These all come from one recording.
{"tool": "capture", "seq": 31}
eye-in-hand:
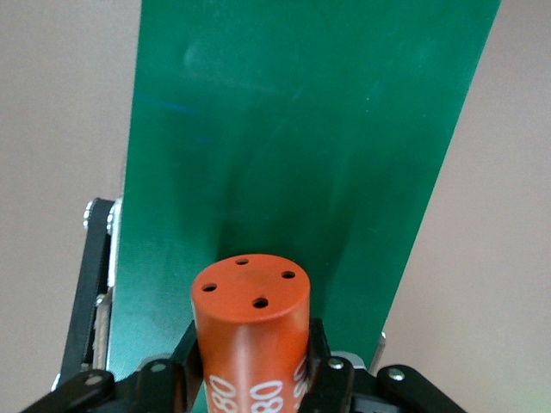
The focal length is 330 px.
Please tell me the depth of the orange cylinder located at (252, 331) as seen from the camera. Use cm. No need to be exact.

11 centimetres

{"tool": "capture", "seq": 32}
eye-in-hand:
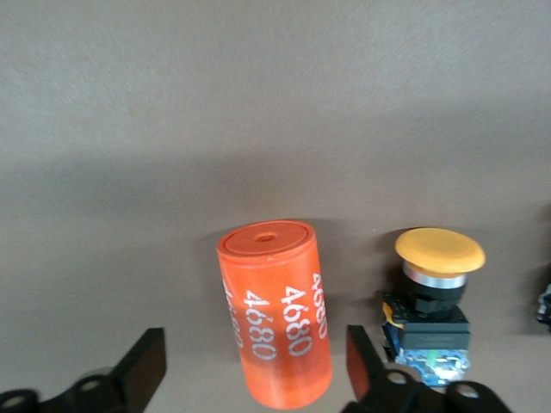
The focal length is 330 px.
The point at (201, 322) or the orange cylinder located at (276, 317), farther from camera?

the point at (201, 322)

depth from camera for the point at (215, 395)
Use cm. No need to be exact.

21 centimetres

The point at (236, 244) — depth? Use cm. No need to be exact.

15 centimetres

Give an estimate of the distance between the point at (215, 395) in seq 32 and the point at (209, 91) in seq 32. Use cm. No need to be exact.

18 centimetres

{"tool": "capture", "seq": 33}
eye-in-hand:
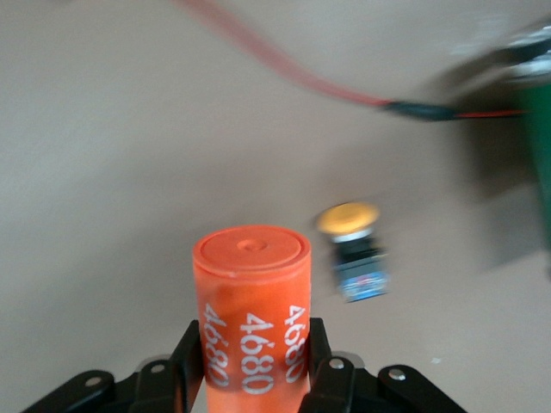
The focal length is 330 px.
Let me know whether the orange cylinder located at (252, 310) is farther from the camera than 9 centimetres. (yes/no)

yes

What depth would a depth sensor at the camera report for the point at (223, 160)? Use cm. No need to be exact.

26 centimetres

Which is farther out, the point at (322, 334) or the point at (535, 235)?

the point at (535, 235)

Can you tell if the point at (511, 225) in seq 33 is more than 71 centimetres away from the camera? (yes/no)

no

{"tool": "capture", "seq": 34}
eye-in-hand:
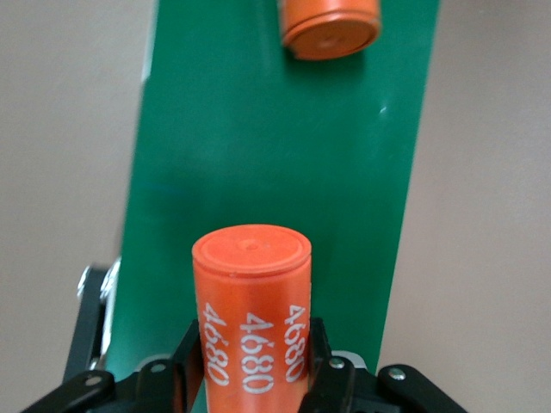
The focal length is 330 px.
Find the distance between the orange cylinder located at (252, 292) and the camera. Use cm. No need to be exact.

11 centimetres

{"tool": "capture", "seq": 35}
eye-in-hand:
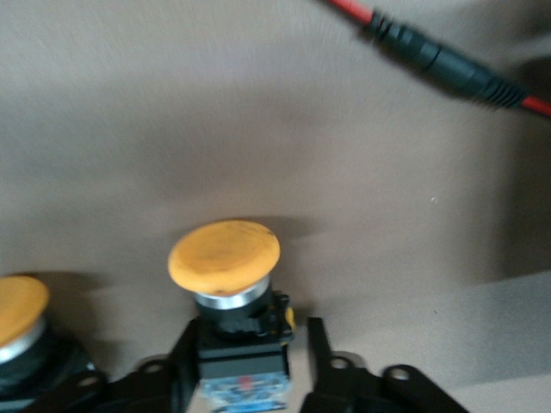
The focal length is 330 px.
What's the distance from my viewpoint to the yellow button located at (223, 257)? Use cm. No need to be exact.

11 centimetres

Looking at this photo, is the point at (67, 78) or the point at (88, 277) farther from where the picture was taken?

the point at (88, 277)

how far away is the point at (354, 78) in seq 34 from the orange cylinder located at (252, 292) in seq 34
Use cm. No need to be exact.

13 centimetres

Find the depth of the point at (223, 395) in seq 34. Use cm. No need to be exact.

12 centimetres

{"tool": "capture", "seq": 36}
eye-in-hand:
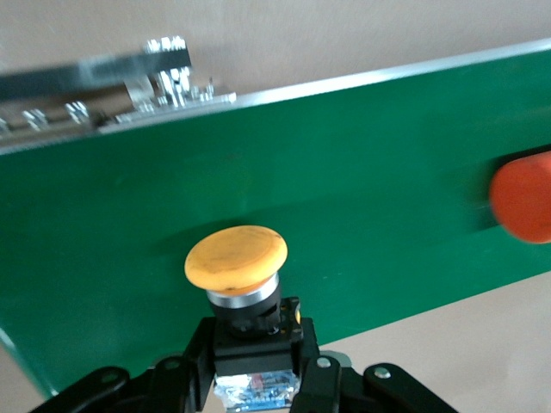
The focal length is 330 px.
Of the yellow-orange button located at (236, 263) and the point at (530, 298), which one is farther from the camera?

the point at (530, 298)

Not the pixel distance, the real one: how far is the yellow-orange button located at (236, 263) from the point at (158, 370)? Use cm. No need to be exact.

5 centimetres

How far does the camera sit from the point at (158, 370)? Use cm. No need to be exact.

11 centimetres

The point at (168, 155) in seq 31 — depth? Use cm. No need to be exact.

15 centimetres

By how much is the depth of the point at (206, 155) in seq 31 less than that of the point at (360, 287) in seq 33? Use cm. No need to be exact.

12 centimetres

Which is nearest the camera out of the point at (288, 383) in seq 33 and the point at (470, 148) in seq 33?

the point at (288, 383) in seq 33

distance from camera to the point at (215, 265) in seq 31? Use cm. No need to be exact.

14 centimetres

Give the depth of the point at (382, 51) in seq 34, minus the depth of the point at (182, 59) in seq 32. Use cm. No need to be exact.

3 centimetres

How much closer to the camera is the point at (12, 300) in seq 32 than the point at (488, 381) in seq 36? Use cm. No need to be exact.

23 centimetres

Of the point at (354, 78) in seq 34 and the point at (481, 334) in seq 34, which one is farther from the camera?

the point at (481, 334) in seq 34

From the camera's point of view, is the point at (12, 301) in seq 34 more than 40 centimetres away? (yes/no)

no

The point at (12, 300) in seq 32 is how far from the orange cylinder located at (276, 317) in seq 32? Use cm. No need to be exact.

16 centimetres

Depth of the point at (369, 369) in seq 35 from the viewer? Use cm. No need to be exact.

17 centimetres

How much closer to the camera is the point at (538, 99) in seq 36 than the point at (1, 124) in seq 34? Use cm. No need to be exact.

5 centimetres

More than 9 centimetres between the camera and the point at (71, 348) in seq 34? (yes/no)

yes

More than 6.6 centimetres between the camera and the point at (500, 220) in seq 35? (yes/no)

yes

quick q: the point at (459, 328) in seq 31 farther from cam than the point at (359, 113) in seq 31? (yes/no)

yes

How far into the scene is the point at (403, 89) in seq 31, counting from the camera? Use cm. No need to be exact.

15 centimetres

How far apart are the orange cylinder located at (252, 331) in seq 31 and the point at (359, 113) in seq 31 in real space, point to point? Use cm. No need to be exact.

10 centimetres

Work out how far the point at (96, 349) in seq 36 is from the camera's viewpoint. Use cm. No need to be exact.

17 centimetres

